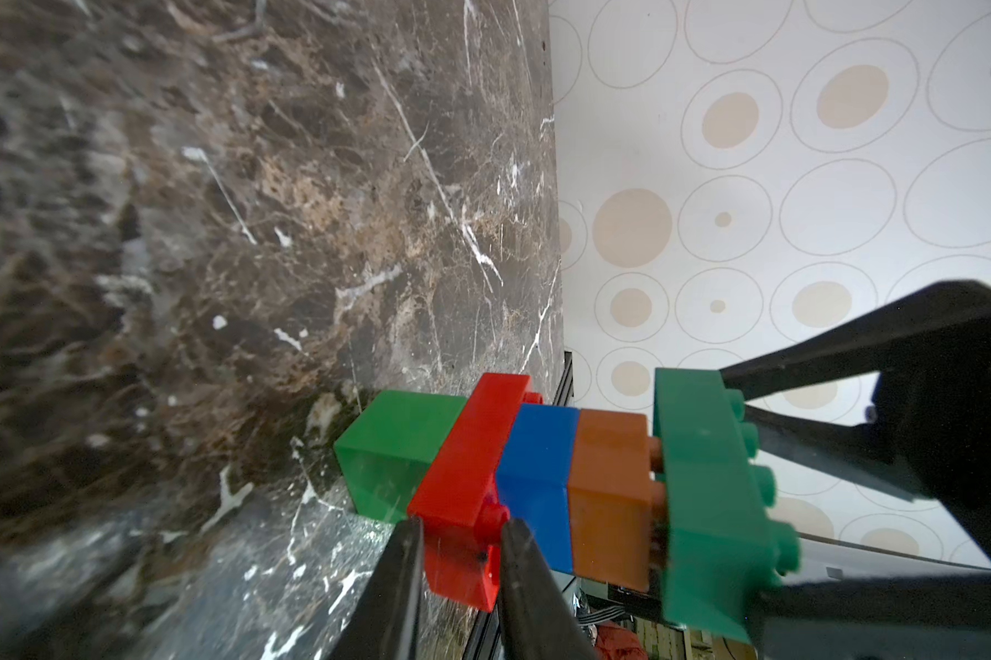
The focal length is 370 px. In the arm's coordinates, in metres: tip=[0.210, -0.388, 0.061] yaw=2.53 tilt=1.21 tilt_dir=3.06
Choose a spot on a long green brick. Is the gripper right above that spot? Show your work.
Long green brick: at (387, 449)
Where the gripper would land: (458, 538)
Error right in the picture: about 0.015 m, after correcting for the viewing angle (in raw pixels, the point is left of the landing spot)
Error up in the picture: about 0.014 m
Picture right, in the arm's axes = (cos(yaw), sin(yaw)) = (cos(2.53), sin(2.53)) = (-0.819, 0.574)
Picture up, in the arm's axes = (-sin(yaw), cos(yaw)) = (-0.574, -0.819)
Move = error right * picture right + error up * picture up = 0.015 * (-0.819, 0.574) + 0.014 * (-0.574, -0.819) = (-0.020, -0.003) m
Goal = tip + move = (0.210, -0.388) + (-0.020, -0.003) = (0.190, -0.391) m
Length of the move = sqrt((-0.020)^2 + (-0.003)^2) = 0.02022 m
Lined up (within 0.02 m)? 0.02022 >= 0.02, so no
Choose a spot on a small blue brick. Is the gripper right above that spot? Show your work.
Small blue brick: at (538, 454)
Where the gripper would land: (458, 538)
Error right in the picture: about 0.018 m
Error up in the picture: about 0.016 m
Picture right, in the arm's axes = (cos(yaw), sin(yaw)) = (cos(2.53), sin(2.53)) = (-0.819, 0.574)
Picture up, in the arm's axes = (-sin(yaw), cos(yaw)) = (-0.574, -0.819)
Move = error right * picture right + error up * picture up = 0.018 * (-0.819, 0.574) + 0.016 * (-0.574, -0.819) = (-0.024, -0.003) m
Goal = tip + move = (0.210, -0.388) + (-0.024, -0.003) = (0.186, -0.391) m
Length of the move = sqrt((-0.024)^2 + (-0.003)^2) = 0.024 m
Lined up (within 0.02 m)? 0.024 >= 0.02, so no
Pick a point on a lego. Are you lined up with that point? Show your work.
Lego: at (615, 495)
Where the gripper would land: (458, 538)
Error right in the picture: about 0.011 m
Error up in the picture: about 0.012 m
Picture right, in the arm's axes = (cos(yaw), sin(yaw)) = (cos(2.53), sin(2.53)) = (-0.819, 0.574)
Picture up, in the arm's axes = (-sin(yaw), cos(yaw)) = (-0.574, -0.819)
Move = error right * picture right + error up * picture up = 0.011 * (-0.819, 0.574) + 0.012 * (-0.574, -0.819) = (-0.016, -0.004) m
Goal = tip + move = (0.210, -0.388) + (-0.016, -0.004) = (0.194, -0.392) m
Length of the move = sqrt((-0.016)^2 + (-0.004)^2) = 0.016 m
Lined up (within 0.02 m)? 0.016 < 0.02, so yes
